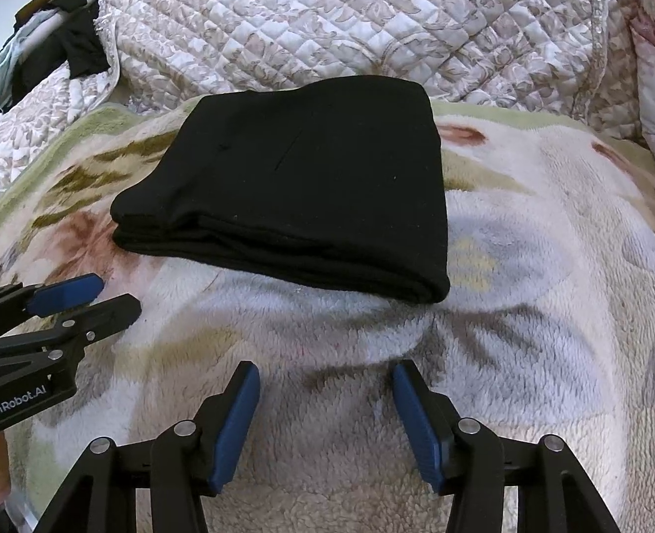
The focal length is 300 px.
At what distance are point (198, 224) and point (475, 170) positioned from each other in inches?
6.99

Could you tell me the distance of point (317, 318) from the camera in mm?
133

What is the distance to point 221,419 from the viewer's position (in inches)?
2.96

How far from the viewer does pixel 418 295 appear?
125mm

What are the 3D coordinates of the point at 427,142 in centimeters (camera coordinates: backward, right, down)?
(-15.7, 5.7, -7.2)

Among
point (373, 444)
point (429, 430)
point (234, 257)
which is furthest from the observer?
point (234, 257)

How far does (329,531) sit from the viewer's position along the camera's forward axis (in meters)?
0.073

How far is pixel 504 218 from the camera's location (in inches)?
6.21

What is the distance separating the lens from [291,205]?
13.5 centimetres

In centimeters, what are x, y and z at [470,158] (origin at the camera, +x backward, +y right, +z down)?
(-19.6, 10.5, -8.1)

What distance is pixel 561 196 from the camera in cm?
17.1

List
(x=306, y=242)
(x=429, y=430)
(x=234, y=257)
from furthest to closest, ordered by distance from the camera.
(x=234, y=257)
(x=306, y=242)
(x=429, y=430)

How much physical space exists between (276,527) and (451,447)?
0.220 feet

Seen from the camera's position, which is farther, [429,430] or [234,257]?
[234,257]

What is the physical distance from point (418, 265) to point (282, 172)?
0.088 m

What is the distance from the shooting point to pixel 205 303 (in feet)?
0.473

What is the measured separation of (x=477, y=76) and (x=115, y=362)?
45.0cm

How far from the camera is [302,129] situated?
0.188 metres

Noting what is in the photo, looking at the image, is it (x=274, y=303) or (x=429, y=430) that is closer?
(x=429, y=430)

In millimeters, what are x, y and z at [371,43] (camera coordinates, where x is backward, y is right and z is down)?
(-296, 54, -276)

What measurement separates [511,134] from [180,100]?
491 millimetres

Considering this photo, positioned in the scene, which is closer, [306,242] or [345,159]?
[306,242]

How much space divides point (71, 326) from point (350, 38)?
399 millimetres
